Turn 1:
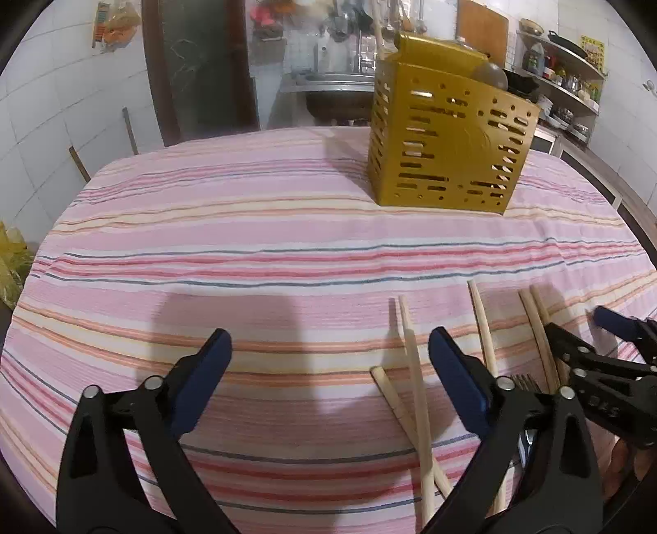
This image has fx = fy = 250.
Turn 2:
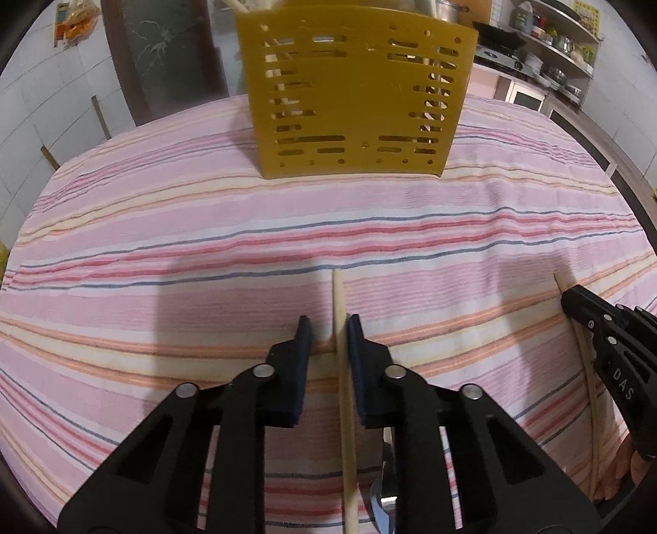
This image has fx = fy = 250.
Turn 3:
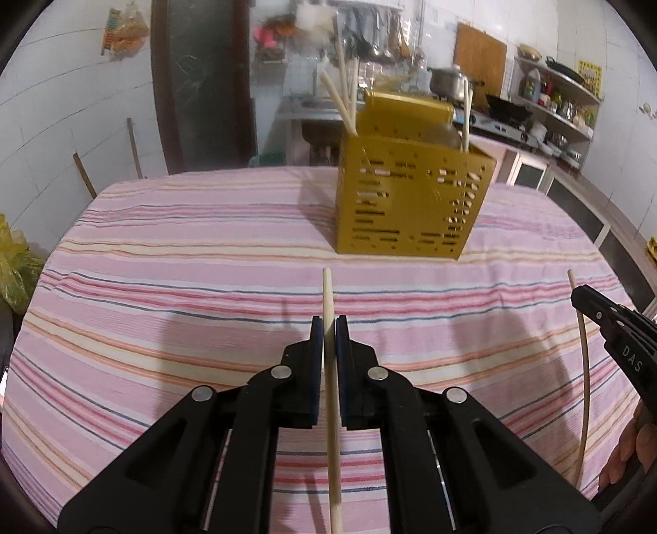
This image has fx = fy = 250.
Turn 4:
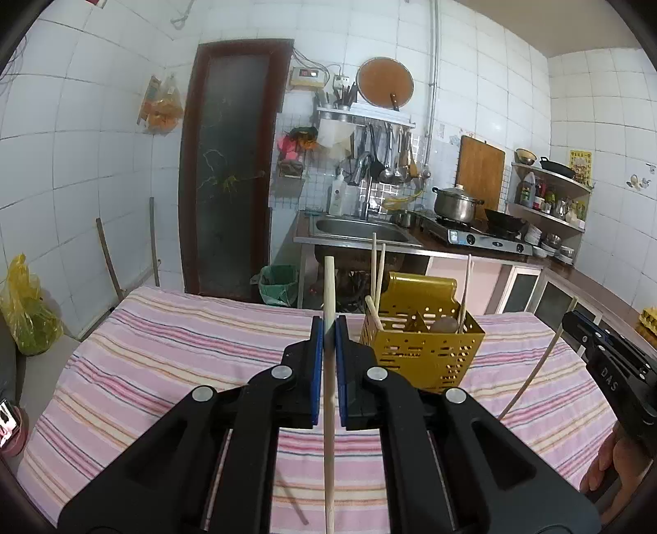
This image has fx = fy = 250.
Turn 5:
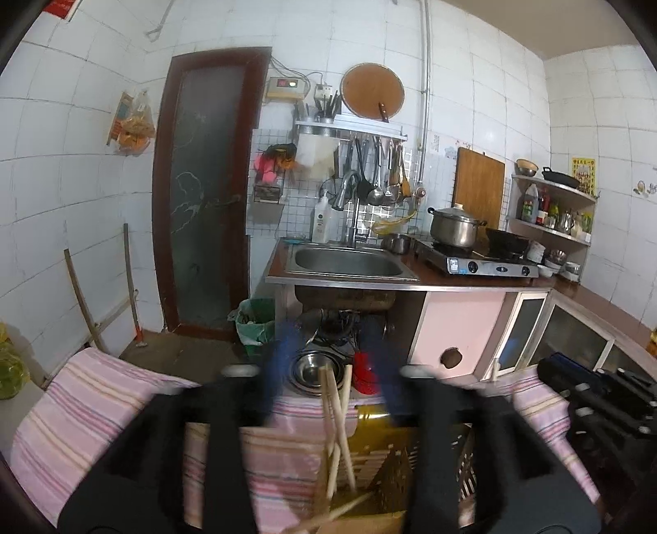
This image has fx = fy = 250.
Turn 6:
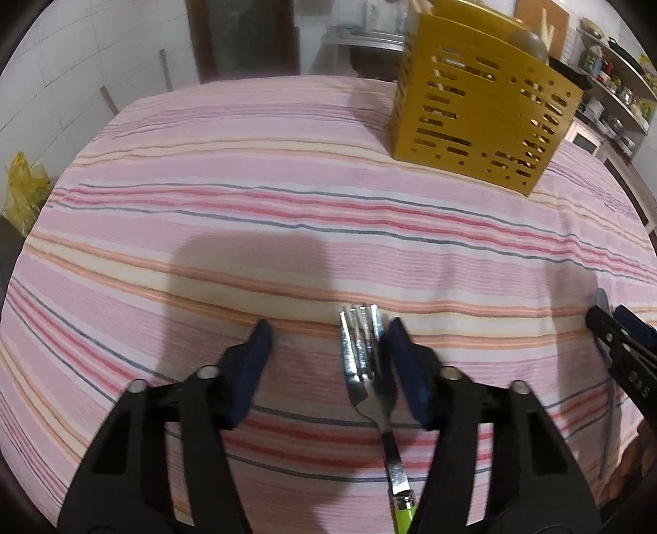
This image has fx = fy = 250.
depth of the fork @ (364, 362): 0.113 m
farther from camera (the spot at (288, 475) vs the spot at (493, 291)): The spot at (493, 291)
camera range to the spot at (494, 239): 0.155 m
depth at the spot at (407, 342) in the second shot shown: 0.118 m
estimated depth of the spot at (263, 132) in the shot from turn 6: 0.213 m
